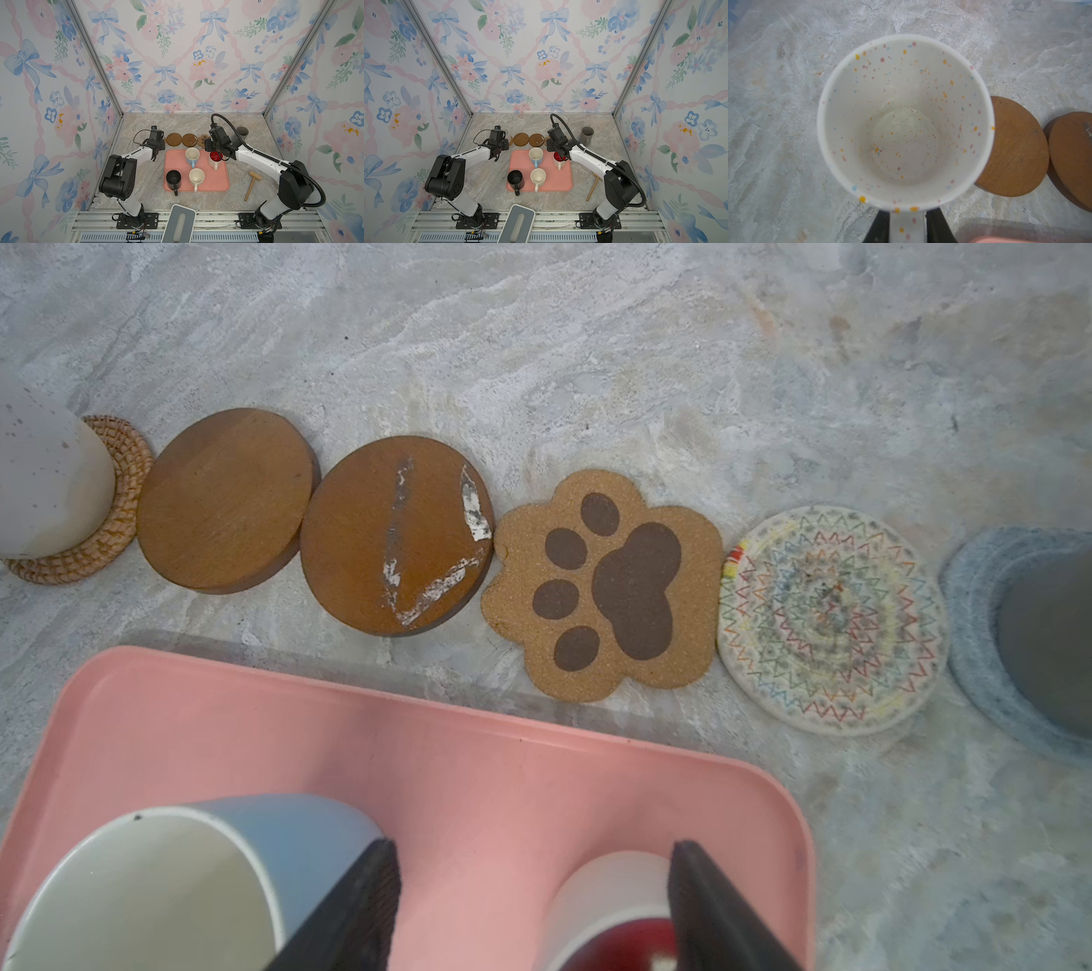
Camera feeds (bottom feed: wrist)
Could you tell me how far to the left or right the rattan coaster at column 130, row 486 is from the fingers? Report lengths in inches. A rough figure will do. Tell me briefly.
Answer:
Something like 10 in left.
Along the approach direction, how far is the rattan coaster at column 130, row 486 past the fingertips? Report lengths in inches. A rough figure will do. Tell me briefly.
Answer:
9 in from the fingertips.
